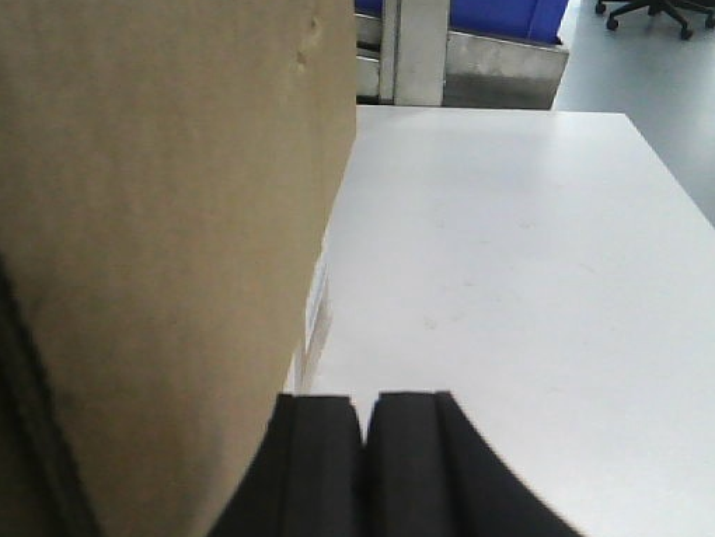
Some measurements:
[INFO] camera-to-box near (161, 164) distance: 11.1 cm
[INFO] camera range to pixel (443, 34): 63.8 cm
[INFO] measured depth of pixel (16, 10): 7.2 cm
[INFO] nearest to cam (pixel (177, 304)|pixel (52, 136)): Pixel (52, 136)
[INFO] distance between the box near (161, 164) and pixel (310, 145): 11.6 cm
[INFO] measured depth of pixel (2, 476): 8.3 cm
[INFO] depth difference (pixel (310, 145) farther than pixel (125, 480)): 12.0 cm
